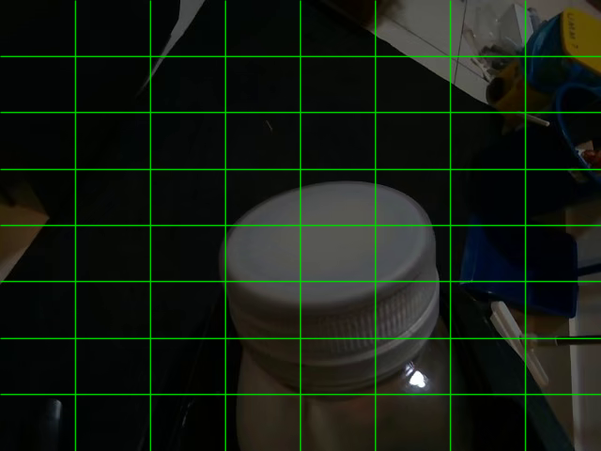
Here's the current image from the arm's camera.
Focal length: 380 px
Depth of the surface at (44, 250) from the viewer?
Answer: 459 millimetres
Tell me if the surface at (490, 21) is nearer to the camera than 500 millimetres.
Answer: no
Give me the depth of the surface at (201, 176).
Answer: 563 millimetres
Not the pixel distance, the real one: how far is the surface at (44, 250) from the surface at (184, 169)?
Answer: 208 millimetres
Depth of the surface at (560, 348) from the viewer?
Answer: 666 millimetres
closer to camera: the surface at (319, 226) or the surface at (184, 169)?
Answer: the surface at (319, 226)
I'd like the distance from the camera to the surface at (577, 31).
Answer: 744 millimetres
